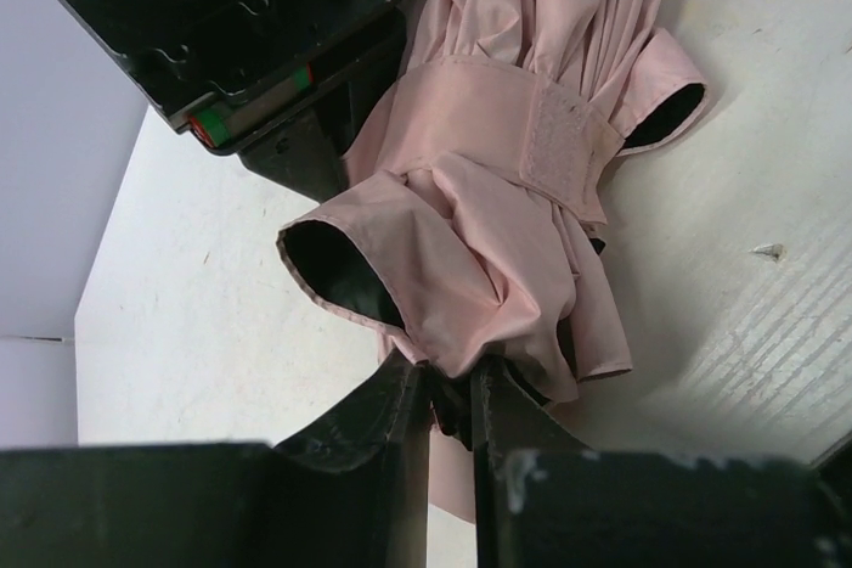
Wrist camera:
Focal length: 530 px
What's the along-axis gap between the gripper tips and the umbrella located at column 547, row 86? Roughly is fine. Spell it out. Answer: four centimetres
do i go right to grab the umbrella located at column 547, row 86? Answer: yes
